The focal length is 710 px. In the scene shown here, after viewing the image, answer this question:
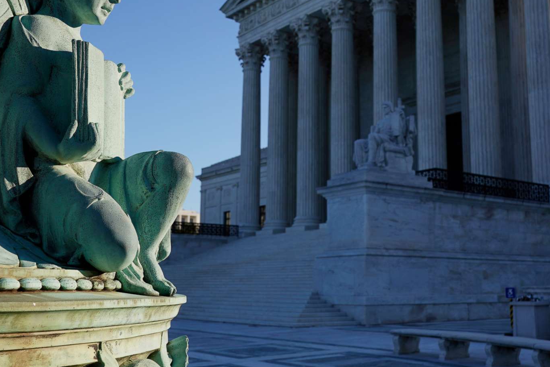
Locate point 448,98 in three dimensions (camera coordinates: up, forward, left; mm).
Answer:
(4474, 36624, -9172)

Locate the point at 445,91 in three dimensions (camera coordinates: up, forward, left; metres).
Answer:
(4.86, 36.65, -9.07)

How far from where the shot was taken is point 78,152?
2821mm

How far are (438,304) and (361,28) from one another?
69.7 ft

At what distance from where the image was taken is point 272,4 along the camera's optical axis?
130 feet

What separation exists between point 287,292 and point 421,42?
13.3 meters

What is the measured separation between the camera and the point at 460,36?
32976 millimetres

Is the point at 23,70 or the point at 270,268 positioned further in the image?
the point at 270,268

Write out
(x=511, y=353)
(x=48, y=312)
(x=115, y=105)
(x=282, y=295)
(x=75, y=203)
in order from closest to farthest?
(x=48, y=312), (x=75, y=203), (x=115, y=105), (x=511, y=353), (x=282, y=295)

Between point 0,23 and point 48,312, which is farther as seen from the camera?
point 0,23

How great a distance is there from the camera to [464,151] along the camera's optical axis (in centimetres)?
3297

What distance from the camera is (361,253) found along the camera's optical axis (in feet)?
67.0

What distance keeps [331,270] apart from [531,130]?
34.3 feet

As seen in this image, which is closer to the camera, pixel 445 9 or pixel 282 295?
pixel 282 295

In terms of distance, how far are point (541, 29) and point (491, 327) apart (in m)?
13.2

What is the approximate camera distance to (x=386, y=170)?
2148cm

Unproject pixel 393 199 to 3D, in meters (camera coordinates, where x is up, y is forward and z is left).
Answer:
(-0.49, 21.28, -3.62)

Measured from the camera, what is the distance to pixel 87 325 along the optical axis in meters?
2.34

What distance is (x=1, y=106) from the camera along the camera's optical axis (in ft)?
9.42

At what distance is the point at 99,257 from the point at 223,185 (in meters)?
53.5

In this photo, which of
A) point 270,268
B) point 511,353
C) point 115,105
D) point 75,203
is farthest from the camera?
point 270,268

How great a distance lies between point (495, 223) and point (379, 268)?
5.59 metres

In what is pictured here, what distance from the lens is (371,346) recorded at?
13.3 metres
